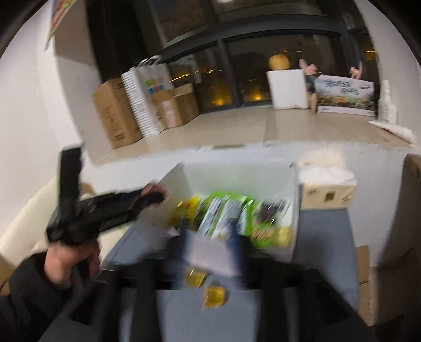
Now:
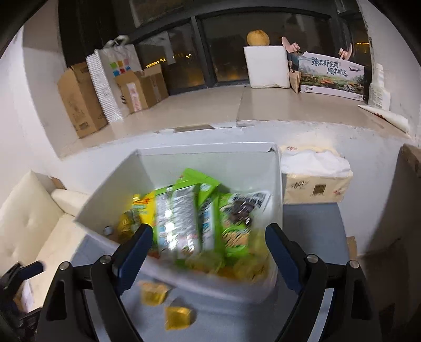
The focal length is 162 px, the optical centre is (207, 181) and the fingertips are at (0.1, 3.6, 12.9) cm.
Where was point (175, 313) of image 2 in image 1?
[213, 292]
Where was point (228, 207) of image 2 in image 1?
[257, 211]
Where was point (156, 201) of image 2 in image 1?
[201, 204]
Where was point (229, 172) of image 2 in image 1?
[258, 183]
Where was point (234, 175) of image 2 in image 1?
[261, 186]
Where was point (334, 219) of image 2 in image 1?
[343, 224]
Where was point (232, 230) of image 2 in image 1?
[260, 228]
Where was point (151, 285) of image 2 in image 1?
[192, 271]
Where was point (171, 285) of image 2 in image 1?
[208, 271]
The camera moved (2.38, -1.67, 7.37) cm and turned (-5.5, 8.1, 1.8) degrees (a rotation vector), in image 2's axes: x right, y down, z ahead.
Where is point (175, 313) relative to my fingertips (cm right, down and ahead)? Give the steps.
Same point in image 1: (213, 292)
Lens distortion: too large to triangulate
Depth: about 15.6 cm
Right of the camera: about -4.1 cm
Down from the camera: about 17.0 cm
Offset = (right, down, depth) - fingertips = (-4.1, 17.0, 15.6) - (0.1, 3.6, 12.9) = (-4.2, 13.4, 2.7) cm
Between the fingers? no
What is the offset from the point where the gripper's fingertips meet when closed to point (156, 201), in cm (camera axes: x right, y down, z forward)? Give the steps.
Same point in image 1: (201, 204)
Lens distortion: too large to triangulate
Depth: about 25.7 cm
Right of the camera: about -8.4 cm
Down from the camera: about 3.2 cm
Offset = (right, down, depth) - fingertips = (-8.4, 3.2, 25.7) - (0.1, 3.6, 12.9) = (-8.5, -0.4, 12.8) cm
Between the fingers? no
